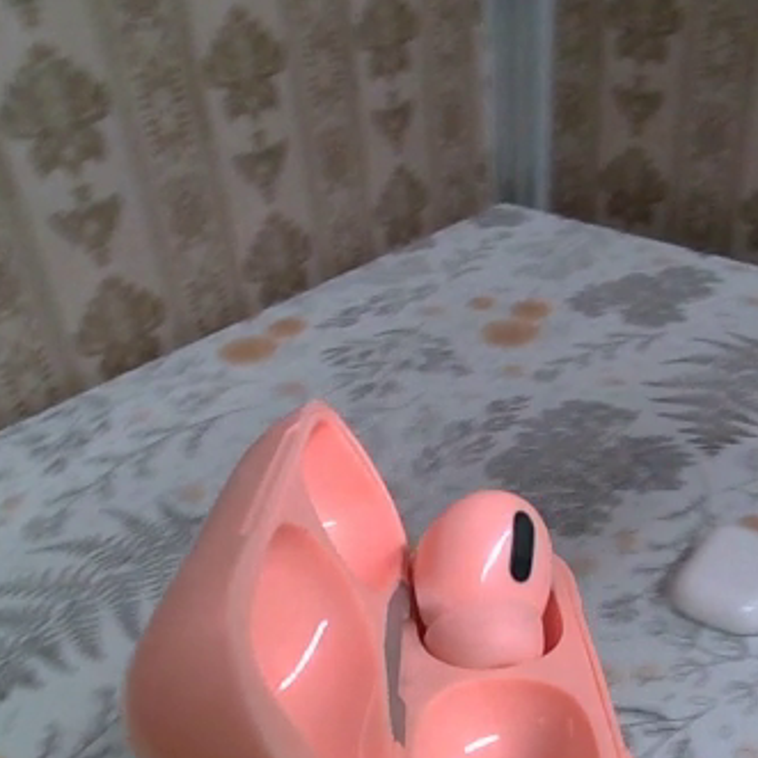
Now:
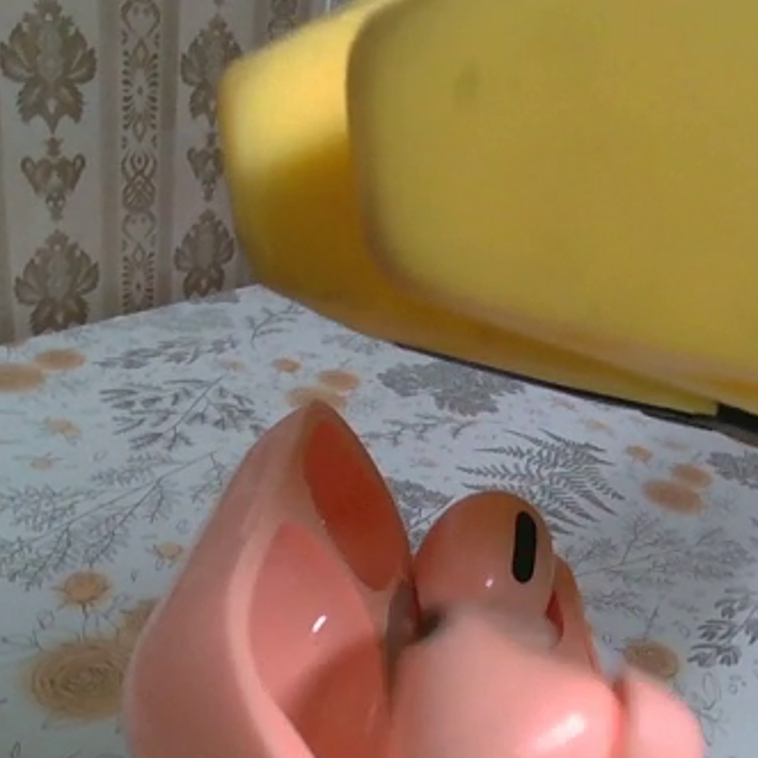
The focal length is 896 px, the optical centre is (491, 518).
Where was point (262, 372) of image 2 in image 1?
[459, 312]
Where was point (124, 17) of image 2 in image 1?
[301, 4]
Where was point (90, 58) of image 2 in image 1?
[277, 50]
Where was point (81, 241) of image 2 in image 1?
[292, 217]
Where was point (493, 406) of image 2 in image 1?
[681, 315]
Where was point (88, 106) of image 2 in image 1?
[282, 94]
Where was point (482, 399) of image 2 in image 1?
[669, 309]
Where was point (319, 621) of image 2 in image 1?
moved
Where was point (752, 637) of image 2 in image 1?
out of view
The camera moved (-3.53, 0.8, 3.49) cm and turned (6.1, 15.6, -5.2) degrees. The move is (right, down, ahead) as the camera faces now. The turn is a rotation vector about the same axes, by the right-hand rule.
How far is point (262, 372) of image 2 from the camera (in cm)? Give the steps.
In image 1: (459, 312)
Lens distortion: small
Corrected for the turn = (459, 312) rotated by (-6.1, -15.6, 5.2) degrees = (225, 390)
Parallax in x = 225 - 262 = -37 px
Pixels from centre = 225 - 491 = -266 px
Depth = (focal length * move right - pixels from centre * move ahead) / parallax = (896 * (-3.53) - (-266) * 3.49) / (-37) = (-3162.88 - (-928.34)) / (-37) = -2234.54 / (-37) = 60.4 cm
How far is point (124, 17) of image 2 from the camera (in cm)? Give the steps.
In image 1: (301, 4)
Lens distortion: too large to triangulate
Depth ~ 56.3 cm
